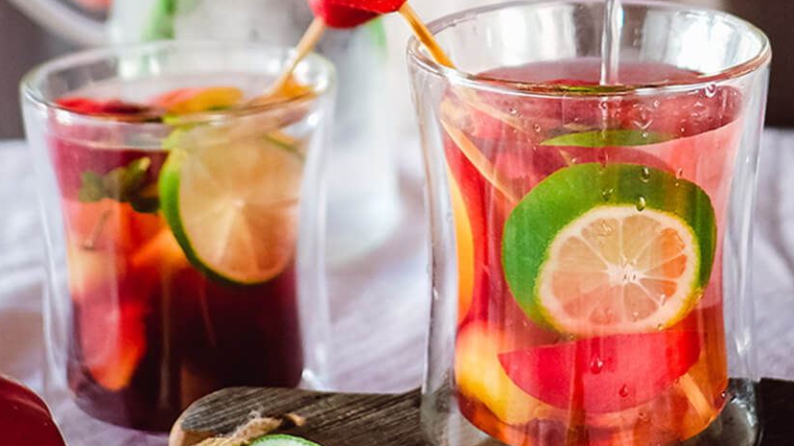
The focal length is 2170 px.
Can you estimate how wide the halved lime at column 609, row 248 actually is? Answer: 4.9 centimetres
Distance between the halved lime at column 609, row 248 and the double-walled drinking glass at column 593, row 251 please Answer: 0.4 centimetres
